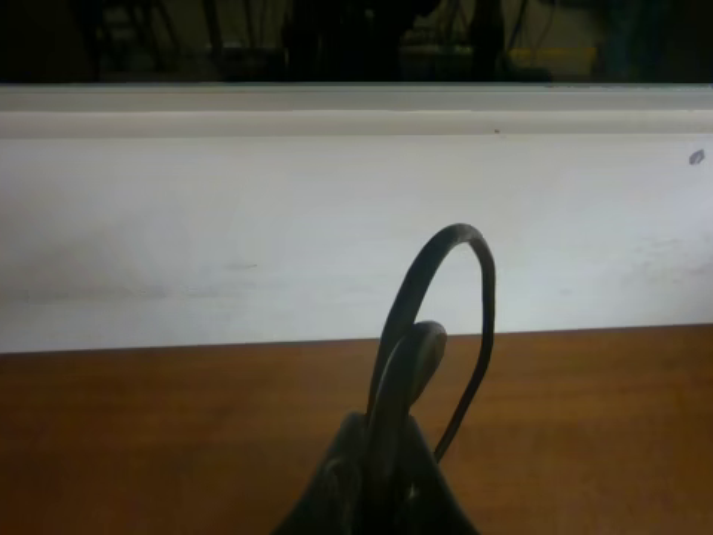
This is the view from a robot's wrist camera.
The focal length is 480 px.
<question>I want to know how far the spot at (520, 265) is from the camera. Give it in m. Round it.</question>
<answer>Close to 0.64 m.</answer>
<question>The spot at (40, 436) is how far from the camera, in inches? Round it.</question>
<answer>Around 26 in.</answer>
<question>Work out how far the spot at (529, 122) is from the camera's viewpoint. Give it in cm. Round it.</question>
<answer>Somewhere near 49 cm.</answer>
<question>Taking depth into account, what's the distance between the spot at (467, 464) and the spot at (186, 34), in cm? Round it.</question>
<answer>Around 60 cm, point to point.</answer>
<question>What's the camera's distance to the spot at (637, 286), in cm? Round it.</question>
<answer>Close to 68 cm.</answer>
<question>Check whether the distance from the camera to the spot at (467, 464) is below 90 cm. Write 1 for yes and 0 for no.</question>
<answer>1</answer>
